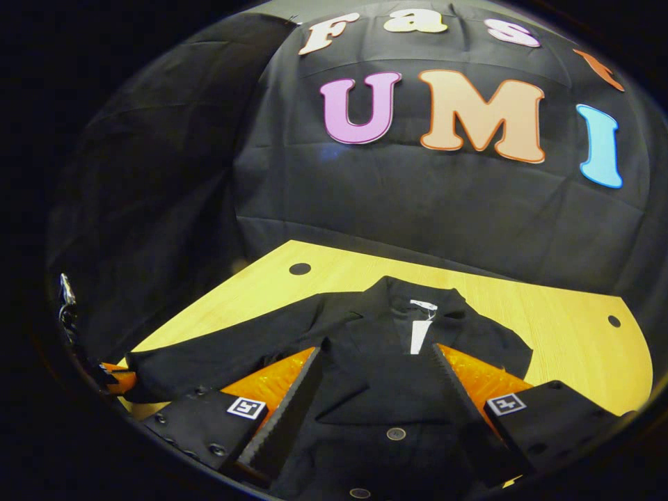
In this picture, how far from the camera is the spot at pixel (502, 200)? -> Around 486 millimetres.
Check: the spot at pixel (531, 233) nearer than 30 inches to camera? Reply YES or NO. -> YES
